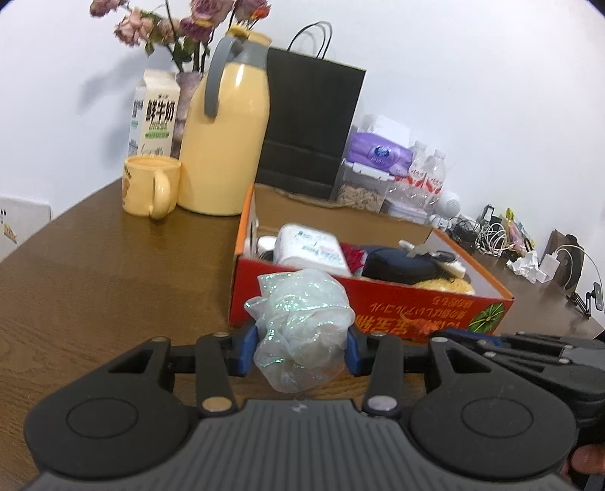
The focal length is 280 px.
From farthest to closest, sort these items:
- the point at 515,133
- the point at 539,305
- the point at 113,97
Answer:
the point at 515,133 > the point at 113,97 > the point at 539,305

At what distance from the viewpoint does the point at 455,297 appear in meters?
0.245

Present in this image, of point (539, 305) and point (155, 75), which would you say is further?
point (539, 305)

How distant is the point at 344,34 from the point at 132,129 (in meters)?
0.524

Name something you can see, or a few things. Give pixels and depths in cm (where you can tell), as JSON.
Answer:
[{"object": "shimmery clear bag", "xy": [302, 321]}, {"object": "orange wrapper", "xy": [422, 328], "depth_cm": 26.1}, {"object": "yellow mug", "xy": [149, 185], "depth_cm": 35.5}, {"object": "red cardboard box", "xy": [427, 309], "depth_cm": 24.7}, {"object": "black paper bag", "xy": [310, 125], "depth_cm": 53.0}, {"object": "white pack", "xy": [313, 249], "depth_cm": 24.8}]

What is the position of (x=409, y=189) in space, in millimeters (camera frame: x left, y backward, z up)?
(-280, -677, 162)

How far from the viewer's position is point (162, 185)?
1.114 feet

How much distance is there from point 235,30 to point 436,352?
1.486 ft

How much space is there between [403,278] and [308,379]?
205 millimetres

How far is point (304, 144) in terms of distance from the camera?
1.792ft

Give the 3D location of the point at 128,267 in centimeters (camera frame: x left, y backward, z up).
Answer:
(18.5, -26.3, -1.6)

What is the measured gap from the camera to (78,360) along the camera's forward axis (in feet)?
0.485

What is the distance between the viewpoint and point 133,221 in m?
0.355

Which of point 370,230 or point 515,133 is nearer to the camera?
point 370,230

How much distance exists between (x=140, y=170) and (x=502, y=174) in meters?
0.974

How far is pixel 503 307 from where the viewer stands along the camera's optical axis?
0.270 m

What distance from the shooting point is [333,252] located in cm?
25.7

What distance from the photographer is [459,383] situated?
0.062 meters
